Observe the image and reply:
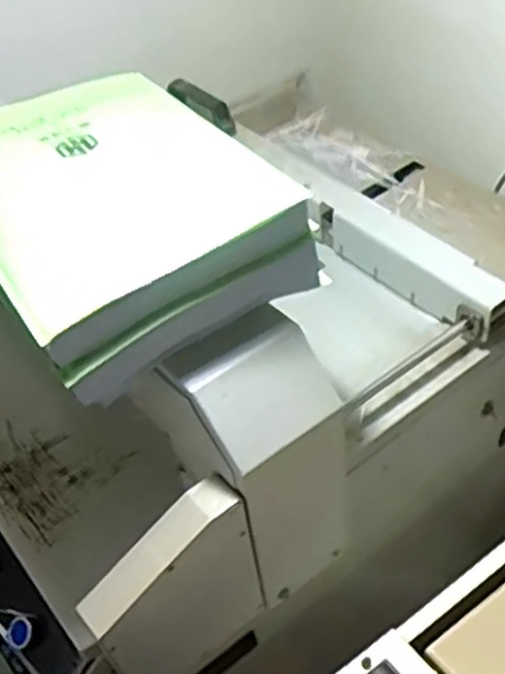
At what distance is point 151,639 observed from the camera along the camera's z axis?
654mm

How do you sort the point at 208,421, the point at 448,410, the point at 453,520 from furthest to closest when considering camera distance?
1. the point at 453,520
2. the point at 448,410
3. the point at 208,421

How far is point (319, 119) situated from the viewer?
3.905ft

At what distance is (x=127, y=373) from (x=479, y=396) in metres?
0.472

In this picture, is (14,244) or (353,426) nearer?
(14,244)

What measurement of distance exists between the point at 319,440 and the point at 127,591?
0.188 m

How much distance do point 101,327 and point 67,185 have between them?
7.35 inches

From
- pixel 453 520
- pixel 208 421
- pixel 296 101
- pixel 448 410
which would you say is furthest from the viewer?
pixel 296 101

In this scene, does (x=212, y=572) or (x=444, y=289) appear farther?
(x=444, y=289)

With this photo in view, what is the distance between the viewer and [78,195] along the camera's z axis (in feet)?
2.143

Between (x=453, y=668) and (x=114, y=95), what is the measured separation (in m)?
0.588

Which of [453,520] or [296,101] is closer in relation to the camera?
[453,520]

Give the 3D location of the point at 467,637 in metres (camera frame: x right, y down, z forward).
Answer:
(0.171, 0.238, 0.564)

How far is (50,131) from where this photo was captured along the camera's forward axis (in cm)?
66.1

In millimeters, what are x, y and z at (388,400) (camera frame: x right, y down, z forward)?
(141, 67, 766)

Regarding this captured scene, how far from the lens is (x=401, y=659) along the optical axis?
558mm

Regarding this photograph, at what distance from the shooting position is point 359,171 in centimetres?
108.8

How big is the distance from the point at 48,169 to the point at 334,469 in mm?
341

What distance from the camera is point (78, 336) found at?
50.1 centimetres

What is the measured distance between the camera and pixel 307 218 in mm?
552

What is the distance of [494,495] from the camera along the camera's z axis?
3.658 feet

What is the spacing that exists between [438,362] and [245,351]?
0.980 feet

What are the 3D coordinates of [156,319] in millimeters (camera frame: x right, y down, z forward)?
(-66, -11, 526)
